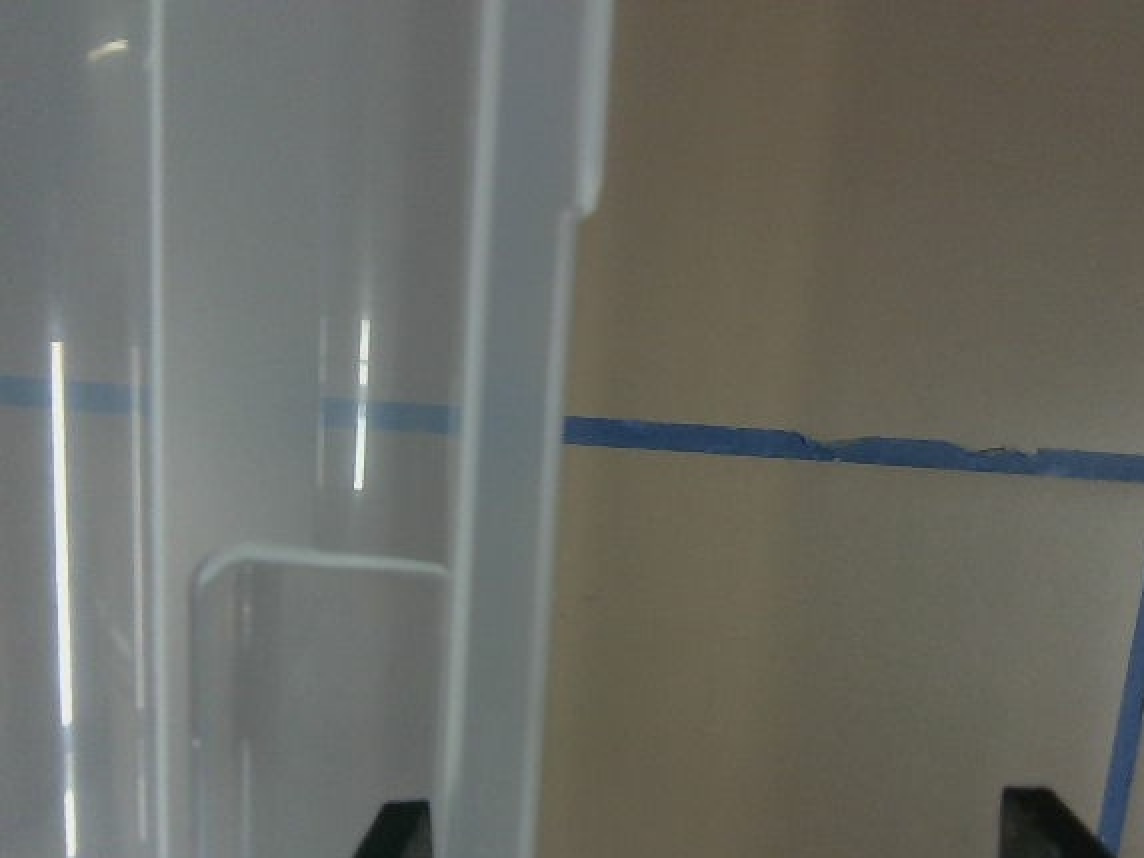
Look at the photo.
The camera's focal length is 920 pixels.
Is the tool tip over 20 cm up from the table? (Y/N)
N.
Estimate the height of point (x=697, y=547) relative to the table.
0.0 cm.
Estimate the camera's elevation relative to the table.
31.8 cm.
